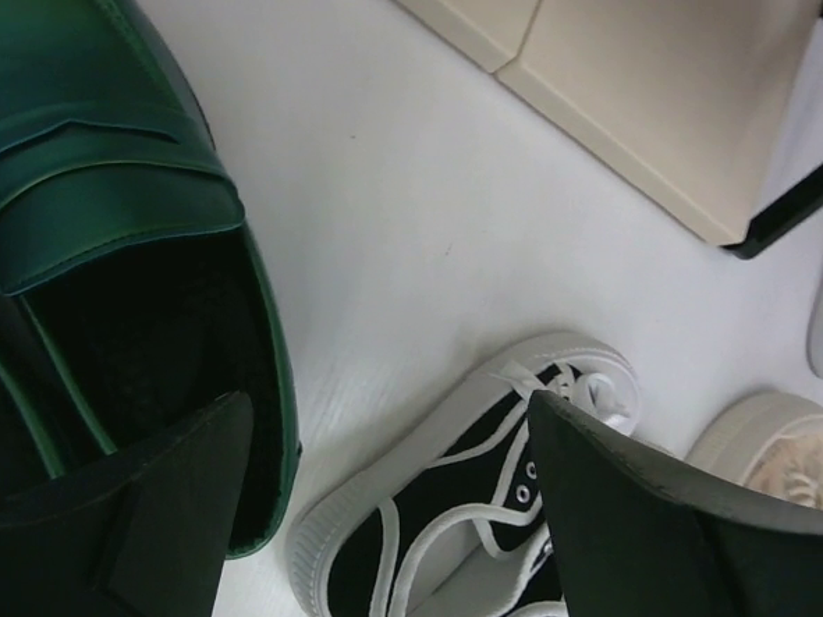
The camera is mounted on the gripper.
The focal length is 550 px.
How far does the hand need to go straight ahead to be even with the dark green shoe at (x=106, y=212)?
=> 0.054 meters in the pointing direction.
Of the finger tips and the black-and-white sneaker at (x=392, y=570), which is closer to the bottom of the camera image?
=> The black-and-white sneaker at (x=392, y=570) is nearer the bottom of the camera image than the finger tips.
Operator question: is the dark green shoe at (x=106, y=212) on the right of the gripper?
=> no
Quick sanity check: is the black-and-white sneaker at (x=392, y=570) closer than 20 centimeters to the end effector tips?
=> yes
